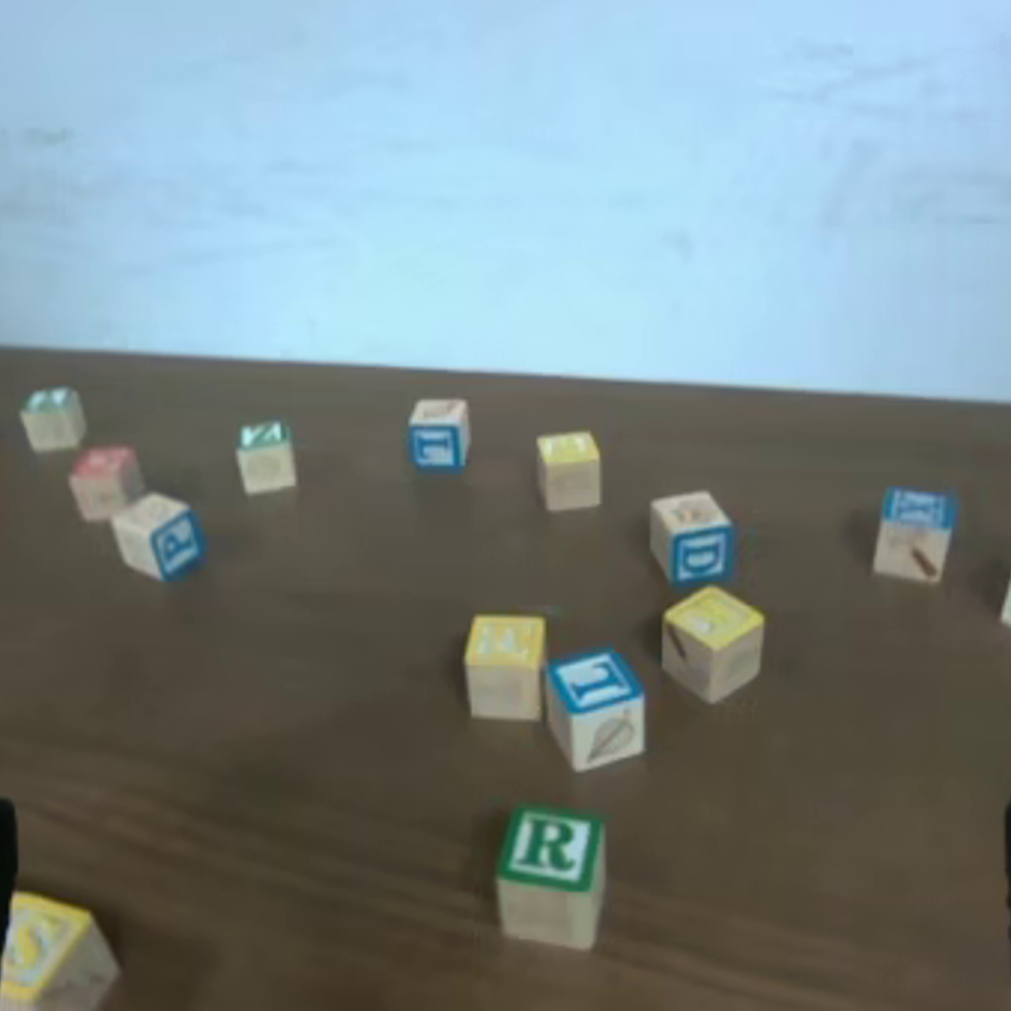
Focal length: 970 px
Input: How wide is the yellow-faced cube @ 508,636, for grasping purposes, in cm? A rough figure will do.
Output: 3
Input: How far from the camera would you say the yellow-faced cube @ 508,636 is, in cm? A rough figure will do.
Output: 40
